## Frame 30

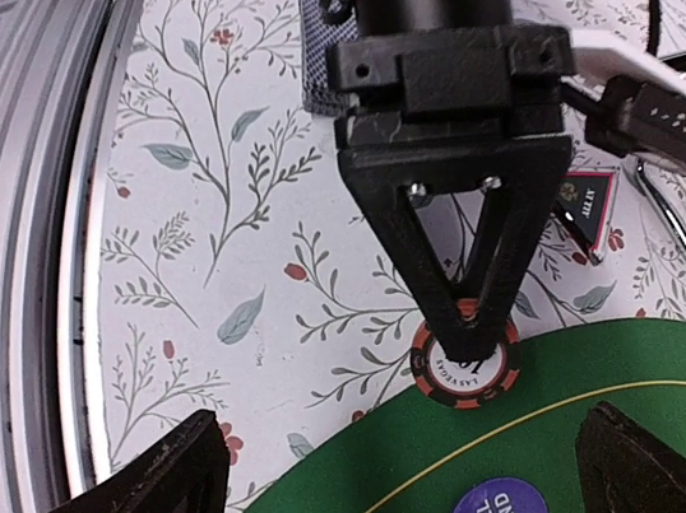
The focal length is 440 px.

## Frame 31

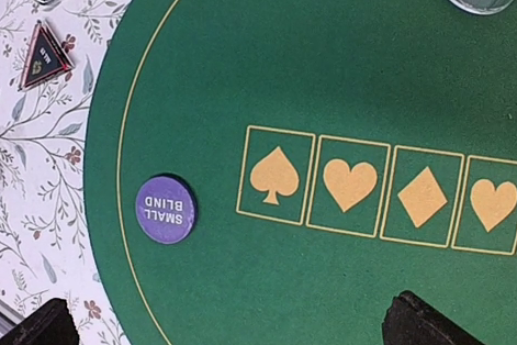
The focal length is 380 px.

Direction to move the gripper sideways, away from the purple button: right.
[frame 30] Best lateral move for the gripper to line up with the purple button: right.
